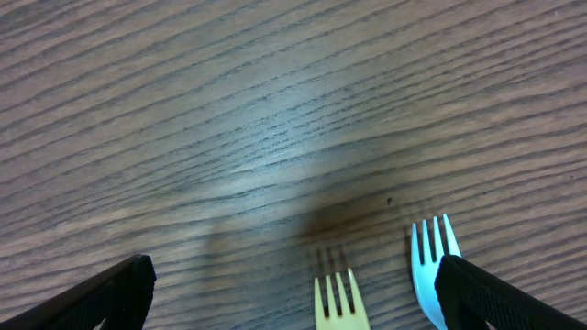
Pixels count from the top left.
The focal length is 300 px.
Q1. lateral delta fingertips to the light blue fork at 425,269
[centimetres]
A1. 6.3 cm right.

Q2. How far must the jaws travel forward to reach the level of the light blue fork at 425,269? [centimetres]
A2. 3.5 cm.

